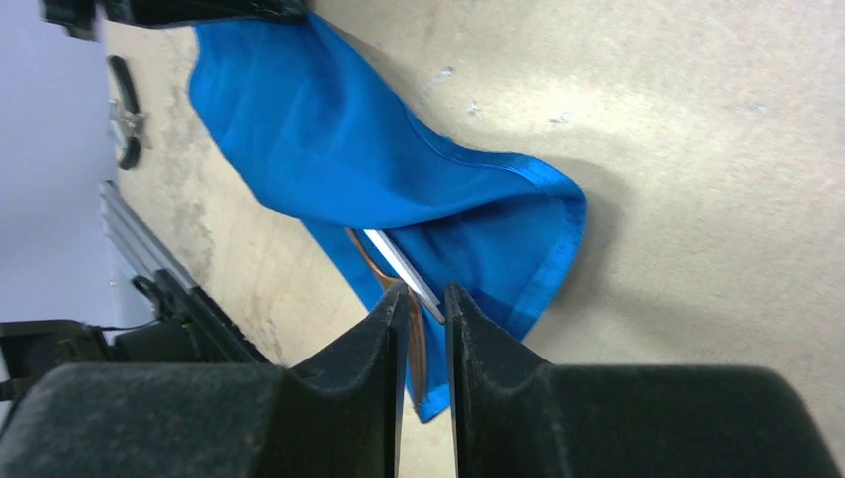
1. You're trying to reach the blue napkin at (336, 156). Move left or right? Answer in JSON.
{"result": "left"}
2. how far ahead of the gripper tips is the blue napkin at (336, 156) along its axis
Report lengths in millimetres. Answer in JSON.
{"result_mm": 70}
